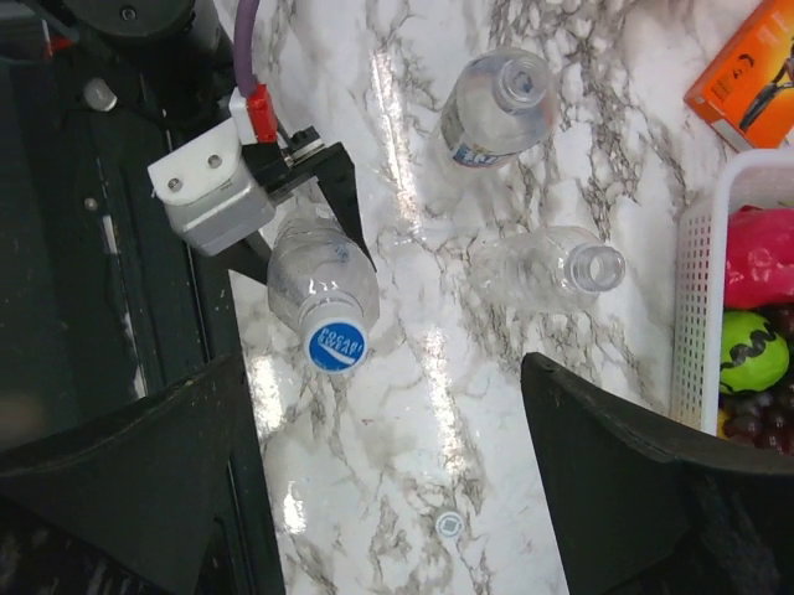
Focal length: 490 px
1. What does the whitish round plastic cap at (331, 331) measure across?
Approximately 2.7 centimetres.
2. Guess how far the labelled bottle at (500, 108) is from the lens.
I'd estimate 31.3 centimetres.
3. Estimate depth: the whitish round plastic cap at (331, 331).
Roughly 21.0 centimetres.
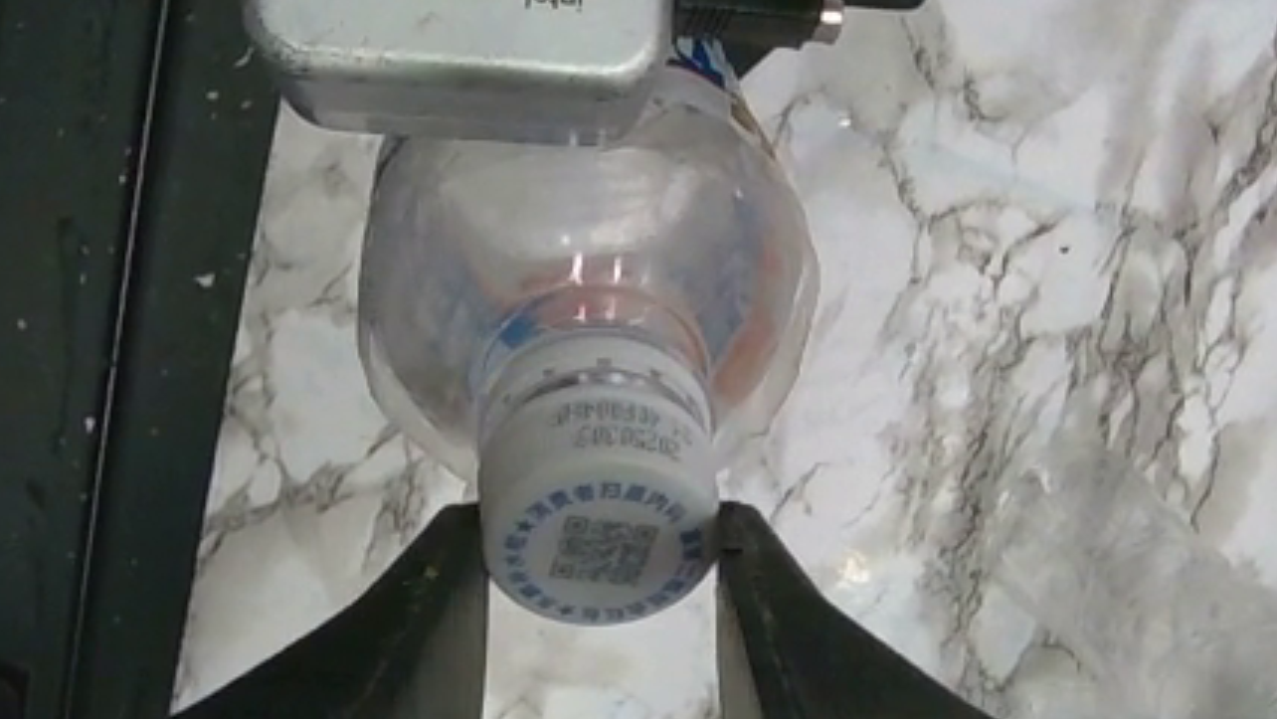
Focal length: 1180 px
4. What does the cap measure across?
Approximately 2.7 centimetres.
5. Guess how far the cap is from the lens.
I'd estimate 13.0 centimetres.
